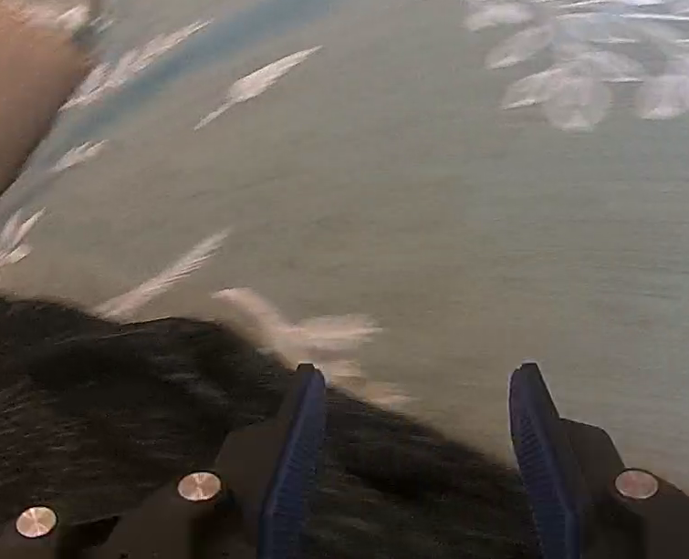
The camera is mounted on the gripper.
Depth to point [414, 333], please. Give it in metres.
Close to 0.240 metres.
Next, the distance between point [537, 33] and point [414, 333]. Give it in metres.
It's about 0.220 metres.
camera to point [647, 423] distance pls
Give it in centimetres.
About 17.1 centimetres.
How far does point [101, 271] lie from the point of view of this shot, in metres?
About 0.380 metres.
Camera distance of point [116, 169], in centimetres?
45.6 centimetres or so.
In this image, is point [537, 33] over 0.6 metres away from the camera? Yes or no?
no
